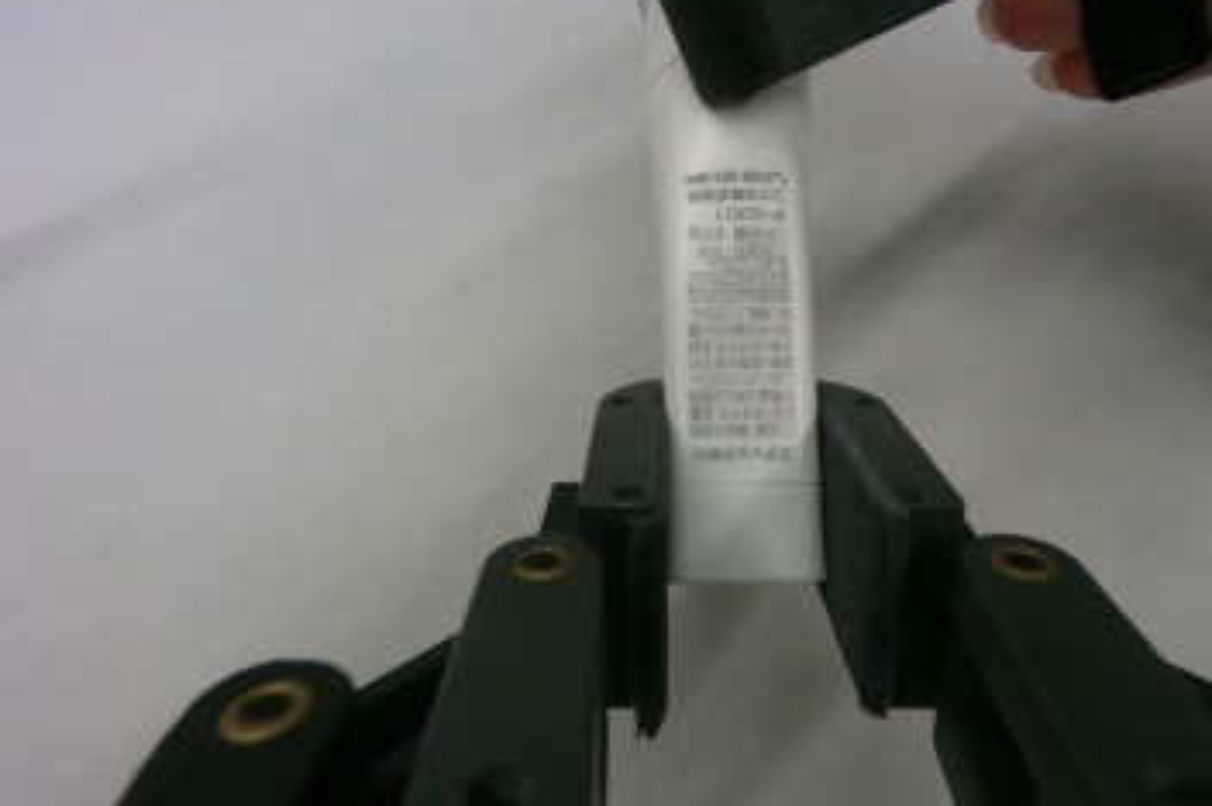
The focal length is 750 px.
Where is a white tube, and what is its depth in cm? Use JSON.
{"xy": [731, 149], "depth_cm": 9.6}
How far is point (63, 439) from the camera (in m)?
0.144
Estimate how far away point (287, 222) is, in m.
0.179
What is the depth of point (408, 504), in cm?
13.6
